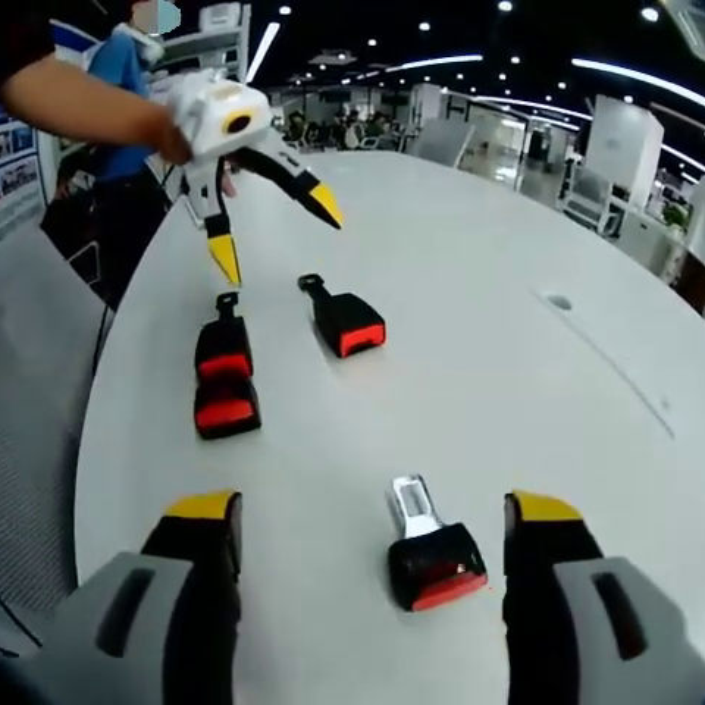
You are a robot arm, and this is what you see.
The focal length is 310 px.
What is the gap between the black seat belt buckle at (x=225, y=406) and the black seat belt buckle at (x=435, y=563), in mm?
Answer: 102
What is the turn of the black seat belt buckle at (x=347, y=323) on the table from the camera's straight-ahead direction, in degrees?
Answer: 32
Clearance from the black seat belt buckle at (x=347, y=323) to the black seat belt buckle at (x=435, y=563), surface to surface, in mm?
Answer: 119
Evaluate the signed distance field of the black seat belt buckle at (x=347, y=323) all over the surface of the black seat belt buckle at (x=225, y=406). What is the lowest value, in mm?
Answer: 79
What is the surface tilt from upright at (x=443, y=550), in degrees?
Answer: 78
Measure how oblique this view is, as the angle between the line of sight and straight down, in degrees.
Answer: 47
